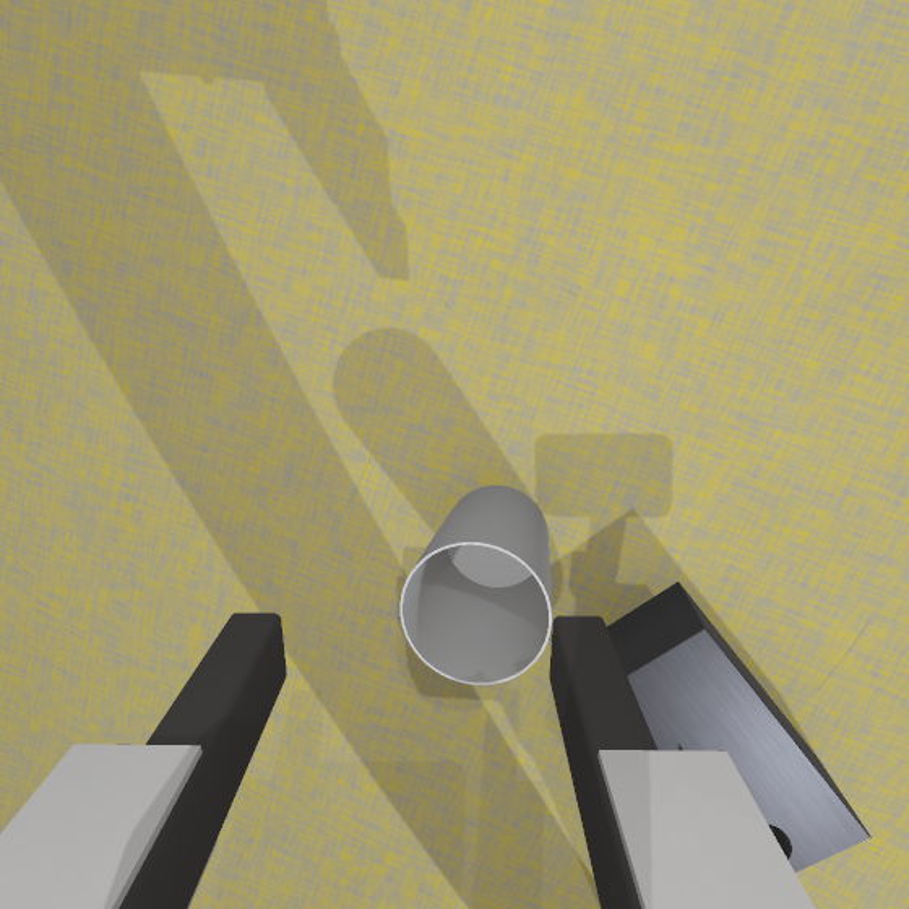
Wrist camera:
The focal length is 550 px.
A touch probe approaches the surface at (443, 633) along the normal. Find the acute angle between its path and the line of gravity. approximately 90 degrees
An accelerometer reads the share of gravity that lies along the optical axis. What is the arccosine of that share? approximately 14 degrees
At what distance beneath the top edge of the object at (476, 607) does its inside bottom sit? approximately 8.4 cm
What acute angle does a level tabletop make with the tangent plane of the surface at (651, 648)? approximately 89 degrees
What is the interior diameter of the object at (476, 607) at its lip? approximately 5.4 cm
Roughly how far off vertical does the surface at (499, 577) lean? approximately 90 degrees
